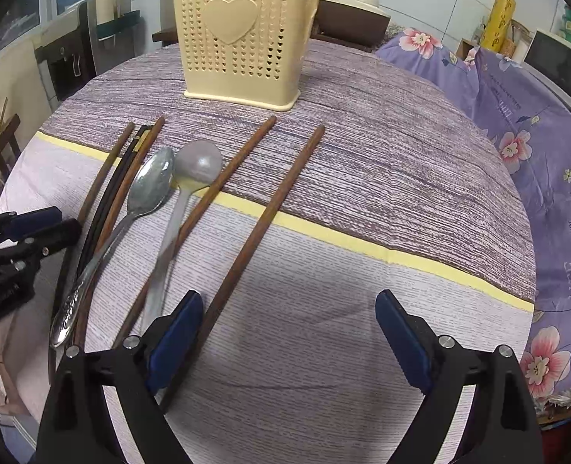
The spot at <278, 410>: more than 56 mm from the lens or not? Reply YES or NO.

YES

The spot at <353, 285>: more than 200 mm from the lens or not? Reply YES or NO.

NO

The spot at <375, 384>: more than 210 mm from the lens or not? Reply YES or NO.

NO

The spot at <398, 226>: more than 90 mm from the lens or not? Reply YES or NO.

YES

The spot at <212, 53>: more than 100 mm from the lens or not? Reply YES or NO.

YES

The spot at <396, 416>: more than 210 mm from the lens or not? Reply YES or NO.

NO

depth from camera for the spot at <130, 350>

Approximately 63 mm

